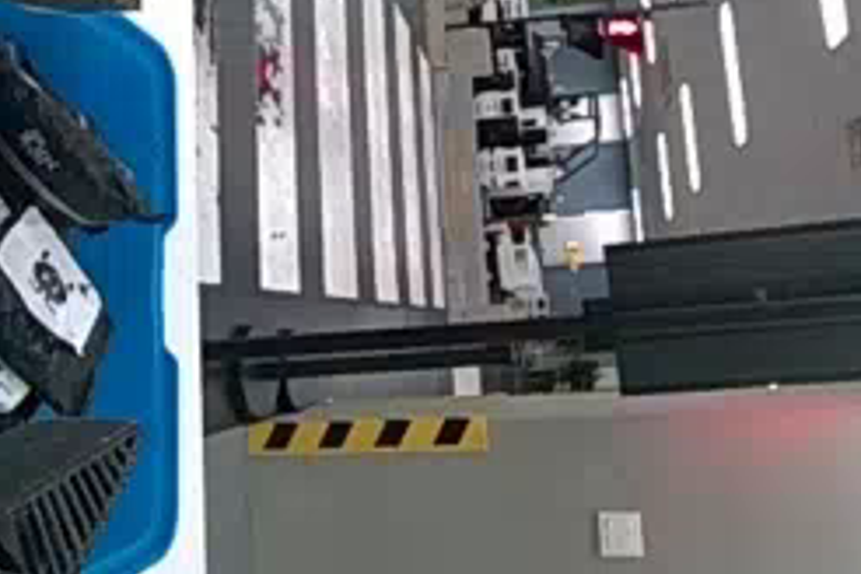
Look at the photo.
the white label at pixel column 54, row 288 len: 7 cm
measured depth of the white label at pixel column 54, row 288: 38 cm
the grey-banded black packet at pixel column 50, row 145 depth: 37 cm
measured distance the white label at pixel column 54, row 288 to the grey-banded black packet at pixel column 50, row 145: 7 cm
